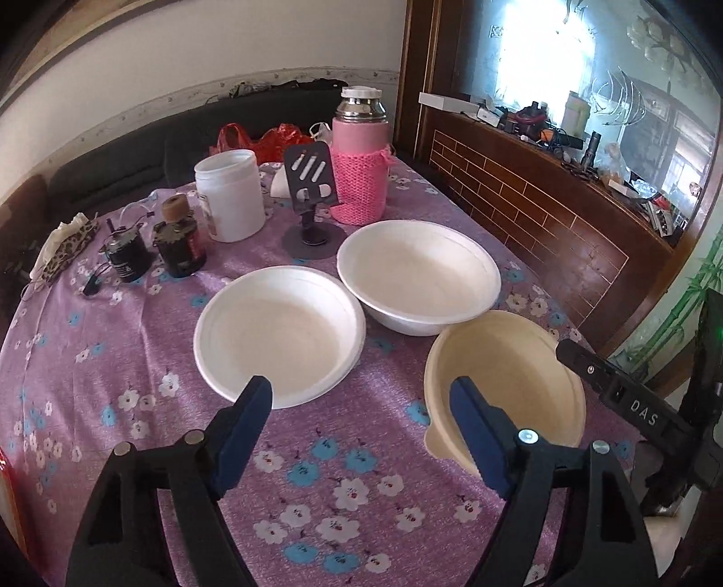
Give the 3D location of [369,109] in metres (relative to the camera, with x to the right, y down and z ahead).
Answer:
(0.009, -0.225, 0.264)

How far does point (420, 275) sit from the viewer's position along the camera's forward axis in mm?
300

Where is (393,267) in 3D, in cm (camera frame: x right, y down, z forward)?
(3.4, -3.9, 29.6)

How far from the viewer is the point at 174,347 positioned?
0.731 ft

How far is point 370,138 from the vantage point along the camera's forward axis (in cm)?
28.4

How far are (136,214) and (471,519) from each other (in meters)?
0.66

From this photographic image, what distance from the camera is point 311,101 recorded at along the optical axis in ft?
3.57

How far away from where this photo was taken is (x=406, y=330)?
22.7 cm

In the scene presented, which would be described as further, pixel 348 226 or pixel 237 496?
pixel 348 226

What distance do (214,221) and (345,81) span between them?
1509 millimetres

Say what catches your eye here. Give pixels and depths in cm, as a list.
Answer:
- purple flowered tablecloth [353, 456]: 18.1 cm
- white jar [231, 197]: 29.2 cm
- cream bowl [506, 384]: 21.6 cm
- pink thermos [362, 158]: 29.5 cm
- black phone stand [312, 199]: 30.2 cm

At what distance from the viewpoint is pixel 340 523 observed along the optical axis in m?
0.15

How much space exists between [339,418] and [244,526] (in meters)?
0.12

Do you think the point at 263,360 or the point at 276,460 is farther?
the point at 263,360

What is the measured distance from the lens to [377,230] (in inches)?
11.24

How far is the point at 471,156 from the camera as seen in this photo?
2.988ft

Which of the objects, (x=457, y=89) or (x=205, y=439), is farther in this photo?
(x=457, y=89)

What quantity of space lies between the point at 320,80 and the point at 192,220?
54.98 inches
